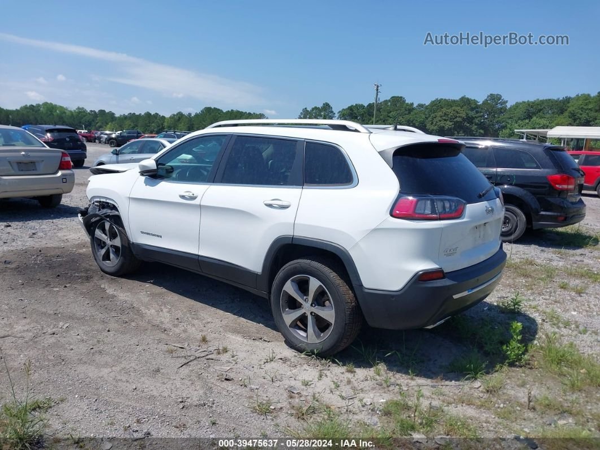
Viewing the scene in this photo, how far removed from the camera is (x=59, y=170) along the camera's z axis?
9.23 m

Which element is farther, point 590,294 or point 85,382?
point 590,294

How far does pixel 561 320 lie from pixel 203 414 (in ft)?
11.9

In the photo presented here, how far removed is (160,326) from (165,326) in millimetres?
48

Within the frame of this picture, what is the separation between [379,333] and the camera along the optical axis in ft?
14.3

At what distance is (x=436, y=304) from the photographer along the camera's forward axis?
3.34 metres

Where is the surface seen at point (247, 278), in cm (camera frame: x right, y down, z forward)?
(-46, 48, 422)

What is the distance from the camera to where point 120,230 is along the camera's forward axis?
17.8 feet

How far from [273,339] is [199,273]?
1045 millimetres

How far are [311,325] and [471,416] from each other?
1.33 metres

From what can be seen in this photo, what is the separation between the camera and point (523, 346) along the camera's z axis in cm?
392

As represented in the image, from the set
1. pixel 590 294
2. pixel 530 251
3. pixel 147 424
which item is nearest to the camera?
pixel 147 424

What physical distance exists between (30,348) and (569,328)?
15.8ft

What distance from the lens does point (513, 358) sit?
12.6 ft

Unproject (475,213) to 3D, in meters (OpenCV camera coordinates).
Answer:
(1.34, -0.09, 3.65)

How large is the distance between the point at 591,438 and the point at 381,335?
1.78 metres

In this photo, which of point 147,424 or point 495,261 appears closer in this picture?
point 147,424

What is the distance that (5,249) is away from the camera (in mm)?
6614

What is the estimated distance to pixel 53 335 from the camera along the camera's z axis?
4.09 metres

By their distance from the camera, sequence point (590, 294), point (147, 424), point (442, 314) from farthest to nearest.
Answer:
1. point (590, 294)
2. point (442, 314)
3. point (147, 424)

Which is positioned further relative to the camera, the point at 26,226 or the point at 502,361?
the point at 26,226

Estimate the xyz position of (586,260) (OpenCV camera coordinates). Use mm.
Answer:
(4282, 532, 7121)

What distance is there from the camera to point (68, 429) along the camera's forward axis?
9.38 ft
